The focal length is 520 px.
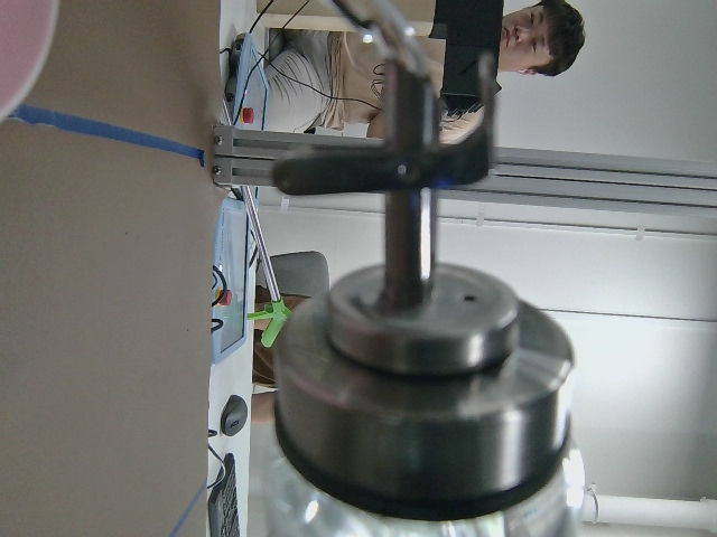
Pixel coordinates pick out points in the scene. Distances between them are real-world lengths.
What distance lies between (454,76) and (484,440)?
1.15 meters

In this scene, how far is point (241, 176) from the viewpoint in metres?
0.58

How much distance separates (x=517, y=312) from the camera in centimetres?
17.5

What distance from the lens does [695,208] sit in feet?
1.86

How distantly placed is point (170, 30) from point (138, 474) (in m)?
0.39

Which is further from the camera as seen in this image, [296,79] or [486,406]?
[296,79]

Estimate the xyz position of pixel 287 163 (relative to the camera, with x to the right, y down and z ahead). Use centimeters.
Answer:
(-2.2, -3.1, 15.8)

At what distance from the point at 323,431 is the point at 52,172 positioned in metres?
0.25

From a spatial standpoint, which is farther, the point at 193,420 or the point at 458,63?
the point at 458,63

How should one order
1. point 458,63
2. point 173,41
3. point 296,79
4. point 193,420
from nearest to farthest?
point 173,41, point 193,420, point 458,63, point 296,79

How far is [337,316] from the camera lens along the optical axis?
169 millimetres

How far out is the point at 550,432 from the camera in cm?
16.3

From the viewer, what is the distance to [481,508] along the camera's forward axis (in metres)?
0.15

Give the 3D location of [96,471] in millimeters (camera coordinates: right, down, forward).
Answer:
(-193, 151, 380)

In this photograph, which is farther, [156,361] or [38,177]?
[156,361]

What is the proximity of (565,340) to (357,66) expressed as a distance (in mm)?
1526

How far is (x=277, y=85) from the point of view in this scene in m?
1.36

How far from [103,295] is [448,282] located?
280mm

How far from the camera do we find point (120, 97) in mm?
376

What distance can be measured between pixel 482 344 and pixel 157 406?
1.348ft

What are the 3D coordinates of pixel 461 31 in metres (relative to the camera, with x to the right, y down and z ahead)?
(0.227, -0.528, 1.162)

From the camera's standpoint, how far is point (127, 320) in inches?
16.22

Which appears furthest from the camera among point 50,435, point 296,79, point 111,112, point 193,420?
point 296,79
